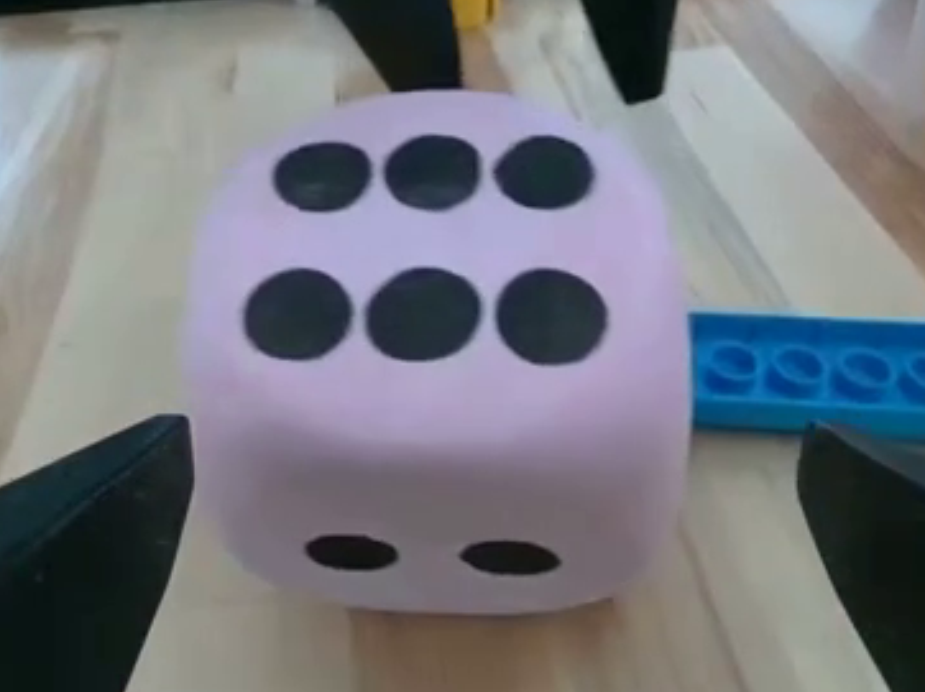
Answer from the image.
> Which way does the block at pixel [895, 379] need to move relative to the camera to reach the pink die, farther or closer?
Closer.
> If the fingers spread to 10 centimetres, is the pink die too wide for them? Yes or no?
No.
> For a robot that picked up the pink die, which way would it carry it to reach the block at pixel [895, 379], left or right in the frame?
Right.
